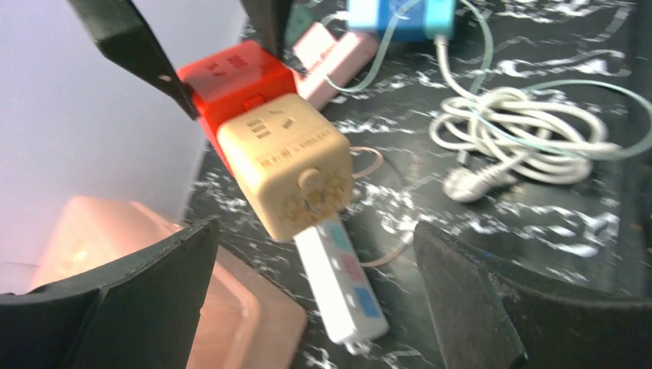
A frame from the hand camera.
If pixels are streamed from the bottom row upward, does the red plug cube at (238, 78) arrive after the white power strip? Yes
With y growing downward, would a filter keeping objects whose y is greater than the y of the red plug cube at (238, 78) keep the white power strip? Yes
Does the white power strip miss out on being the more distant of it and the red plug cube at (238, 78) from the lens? No
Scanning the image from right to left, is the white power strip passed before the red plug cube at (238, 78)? Yes
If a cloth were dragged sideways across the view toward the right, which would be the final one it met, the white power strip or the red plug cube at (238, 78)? The white power strip
